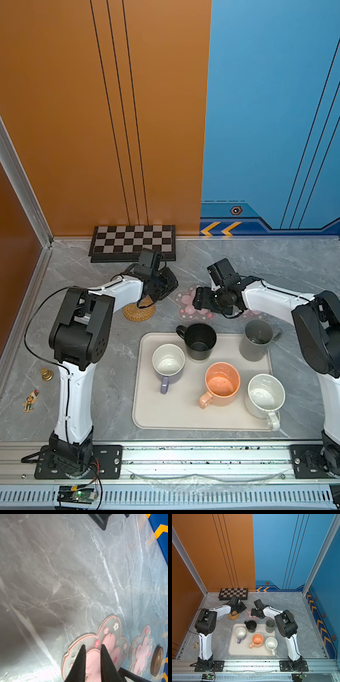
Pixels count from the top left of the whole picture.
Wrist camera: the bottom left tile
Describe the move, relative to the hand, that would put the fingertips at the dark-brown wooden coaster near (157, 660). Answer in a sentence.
Head 251 mm to the right, 285 mm down and 158 mm forward.
